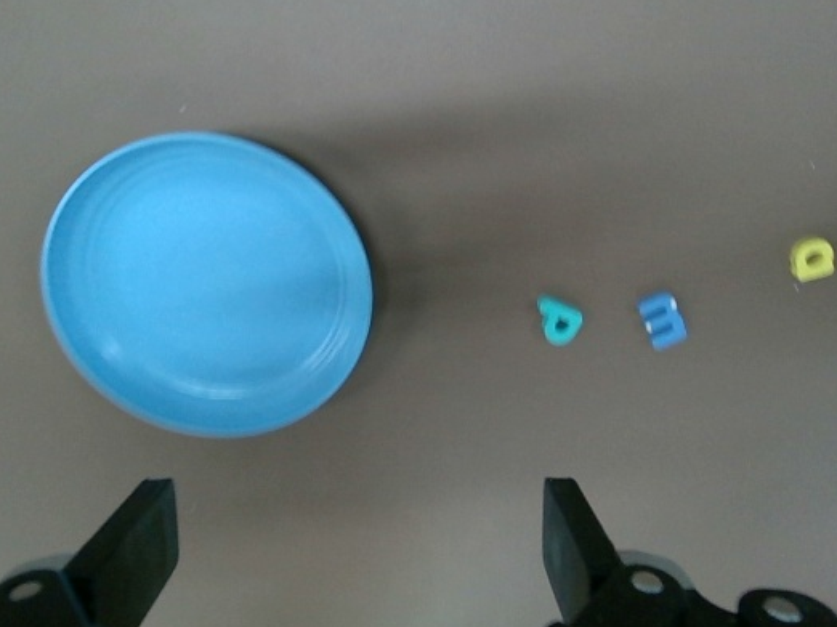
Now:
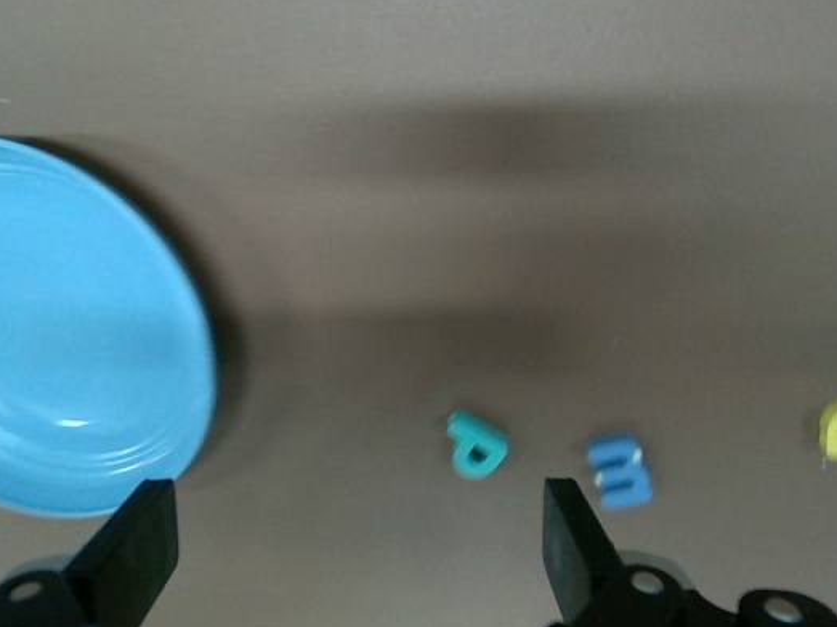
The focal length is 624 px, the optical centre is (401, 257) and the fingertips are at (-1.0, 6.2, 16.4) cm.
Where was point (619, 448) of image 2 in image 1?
[659, 301]
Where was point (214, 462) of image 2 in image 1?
[370, 358]
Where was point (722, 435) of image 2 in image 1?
[727, 279]
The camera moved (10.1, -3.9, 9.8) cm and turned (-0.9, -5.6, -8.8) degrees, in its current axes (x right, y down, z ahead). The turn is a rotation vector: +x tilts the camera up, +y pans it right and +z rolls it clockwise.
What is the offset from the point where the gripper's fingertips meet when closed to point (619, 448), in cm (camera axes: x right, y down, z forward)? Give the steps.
Same point in image 1: (659, 301)
Lens distortion: small
Corrected for the turn = (659, 301) rotated by (0.9, 5.6, 8.8) degrees = (723, 339)
Shift in y = 339 − 448 = -109 px
Pixels from centre = 339 − 257 = 82 px
Depth = (focal length × move down − pixels from centre × move ahead) ÷ shift = (624 × (-3.9) − 82 × 9.8) ÷ (-109) = (-2433.6 − 803.6) ÷ (-109) = -3237.2 ÷ (-109) = 29.7 cm
Right of the camera = (x − centre x) × depth ÷ focal length = (619 − 401) × 29.7 ÷ 624 = 10.4 cm
Down from the camera = (y − centre y) × depth ÷ focal length = (448 − 257) × 29.7 ÷ 624 = 9.1 cm
From the fingertips = (right, down, depth) − fingertips = (10.4, 9.1, 29.7) − (-1.0, 6.2, 16.4) = (11.4, 2.9, 13.3) cm
Between the fingers? no
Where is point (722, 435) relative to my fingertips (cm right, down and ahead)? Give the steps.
Same point in image 1: (727, 279)
Lens distortion: small
Corrected for the turn = (727, 279) rotated by (0.9, 5.6, 8.8) degrees = (801, 328)
Shift in y = 328 − 435 = -107 px
Pixels from centre = 328 − 257 = 71 px
Depth = (focal length × move down − pixels from centre × move ahead) ÷ shift = (624 × (-3.9) − 71 × 9.8) ÷ (-107) = (-2433.6 − 695.8) ÷ (-107) = -3129.4 ÷ (-107) = 29.2 cm
Right of the camera ≈ 15.2 cm
Down from the camera ≈ 8.5 cm
From the fingertips = (right, down, depth) − fingertips = (15.2, 8.5, 29.2) − (-1.0, 6.2, 16.4) = (16.2, 2.3, 12.8) cm
Between the fingers? no
